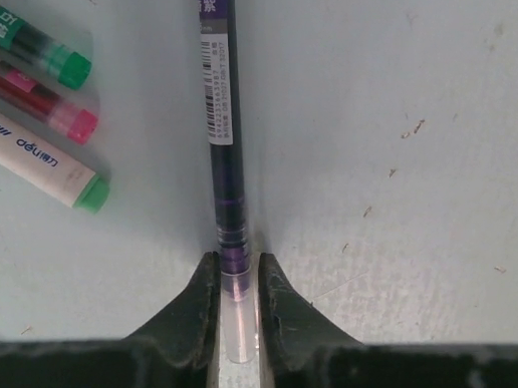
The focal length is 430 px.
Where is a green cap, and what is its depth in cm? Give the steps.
Location: (95, 192)
Edge pixels: (84, 209), (104, 181)
Size in pixels = √((104 − 84)² + (209 − 181)²) = 34 px
Physical size ≈ 1.0 cm
Distance from the camera = focal length × physical size / size in pixels = 430 × 1.0 / 34 = 12.6 cm
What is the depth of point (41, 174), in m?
0.125
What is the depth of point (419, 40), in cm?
12.1
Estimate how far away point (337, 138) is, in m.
0.133
